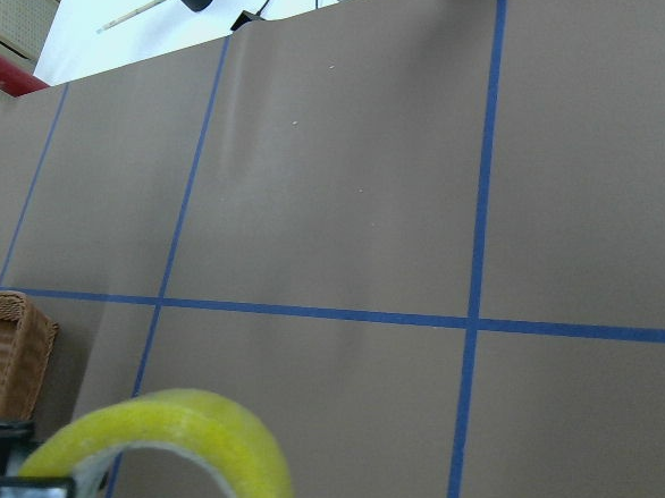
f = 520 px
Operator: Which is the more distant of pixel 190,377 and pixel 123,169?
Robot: pixel 123,169
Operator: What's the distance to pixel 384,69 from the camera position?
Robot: about 23.5 inches
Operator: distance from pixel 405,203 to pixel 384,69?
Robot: about 6.9 inches
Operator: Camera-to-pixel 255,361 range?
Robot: about 21.9 inches
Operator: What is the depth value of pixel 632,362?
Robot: about 15.2 inches
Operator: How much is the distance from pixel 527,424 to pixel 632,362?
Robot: about 3.6 inches
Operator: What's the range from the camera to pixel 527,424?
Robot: about 16.1 inches
